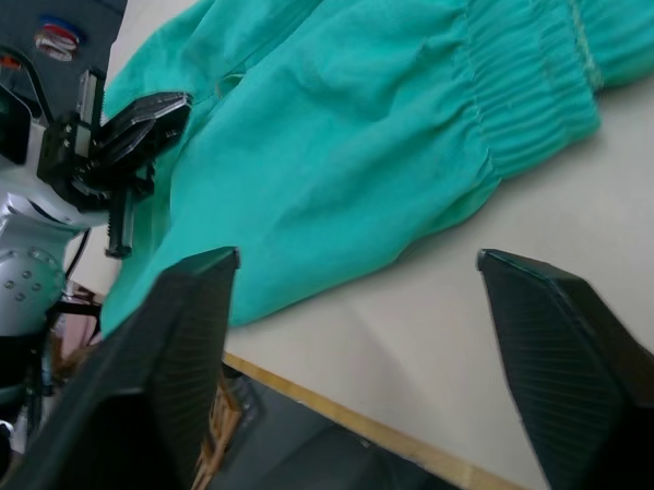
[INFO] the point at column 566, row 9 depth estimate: 4.3 inches
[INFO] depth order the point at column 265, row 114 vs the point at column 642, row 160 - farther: the point at column 265, row 114
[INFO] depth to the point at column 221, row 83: 10.4 inches
